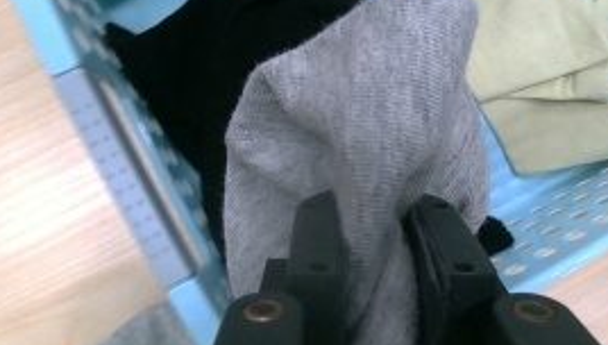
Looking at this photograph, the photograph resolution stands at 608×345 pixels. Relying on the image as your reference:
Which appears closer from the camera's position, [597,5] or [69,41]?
[69,41]

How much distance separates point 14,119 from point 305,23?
0.146 meters

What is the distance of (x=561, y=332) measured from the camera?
6.3cm

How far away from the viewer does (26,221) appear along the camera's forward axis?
0.790ft

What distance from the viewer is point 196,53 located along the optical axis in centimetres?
23.0

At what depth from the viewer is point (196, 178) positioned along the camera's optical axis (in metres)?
0.237

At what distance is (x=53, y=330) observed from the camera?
0.241 meters

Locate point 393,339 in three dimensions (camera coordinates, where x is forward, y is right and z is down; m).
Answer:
(0.086, 0.016, 0.030)

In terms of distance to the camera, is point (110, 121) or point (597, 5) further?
point (597, 5)

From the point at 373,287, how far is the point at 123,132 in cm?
11.7

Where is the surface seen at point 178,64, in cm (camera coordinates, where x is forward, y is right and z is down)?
(22.2, -5.5, -4.7)

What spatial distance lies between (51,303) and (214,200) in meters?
0.098

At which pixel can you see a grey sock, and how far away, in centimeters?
(359, 157), 9.0 centimeters

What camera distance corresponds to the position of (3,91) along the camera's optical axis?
0.241 metres

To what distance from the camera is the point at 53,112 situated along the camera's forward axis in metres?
0.244

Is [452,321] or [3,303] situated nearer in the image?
[452,321]

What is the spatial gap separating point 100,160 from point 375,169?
4.34 inches

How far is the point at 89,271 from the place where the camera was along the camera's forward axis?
243 millimetres

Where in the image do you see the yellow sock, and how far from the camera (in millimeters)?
(568, 66), 255 millimeters

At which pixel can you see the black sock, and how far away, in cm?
[264, 7], 23.5 cm
